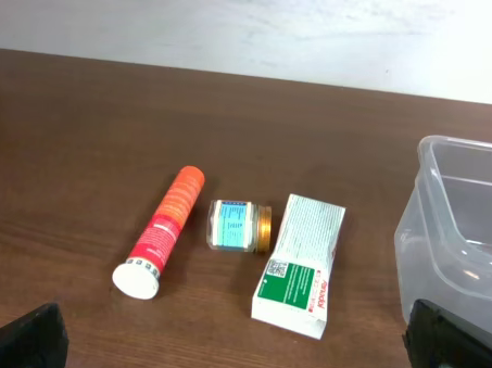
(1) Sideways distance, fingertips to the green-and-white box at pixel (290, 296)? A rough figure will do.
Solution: 35 mm right
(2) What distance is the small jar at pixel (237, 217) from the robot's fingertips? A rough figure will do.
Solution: 189 mm
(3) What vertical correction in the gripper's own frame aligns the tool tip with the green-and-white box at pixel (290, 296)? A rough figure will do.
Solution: 96 mm down
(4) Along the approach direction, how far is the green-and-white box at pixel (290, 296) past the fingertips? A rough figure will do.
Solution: 116 mm
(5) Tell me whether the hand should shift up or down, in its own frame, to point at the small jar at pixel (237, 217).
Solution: down
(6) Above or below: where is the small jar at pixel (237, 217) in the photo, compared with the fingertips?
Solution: above
